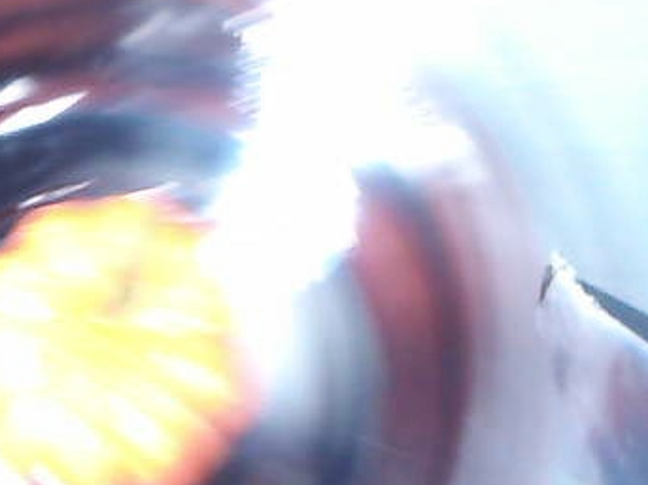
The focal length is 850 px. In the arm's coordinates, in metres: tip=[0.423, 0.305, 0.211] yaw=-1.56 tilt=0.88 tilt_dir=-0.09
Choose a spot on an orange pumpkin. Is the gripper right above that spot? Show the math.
Orange pumpkin: at (101, 355)
Where the gripper would land: (193, 399)
Offset right in the picture ~ -0.023 m
Offset up in the picture ~ 0.009 m
Picture right, in the arm's axes = (cos(yaw), sin(yaw)) = (cos(-1.56), sin(-1.56)) = (0.011, -1.000)
Picture up, in the arm's axes = (-sin(yaw), cos(yaw)) = (1.000, 0.011)
Move = offset right * picture right + offset up * picture up = -0.023 * (0.011, -1.000) + 0.009 * (1.000, 0.011) = (0.009, 0.023) m
Goal = tip + move = (0.423, 0.305) + (0.009, 0.023) = (0.432, 0.328) m
Length of the move = sqrt(0.009**2 + 0.023**2) = 0.025 m
Lined up (within 0.02 m)? 0.025 >= 0.02, so no
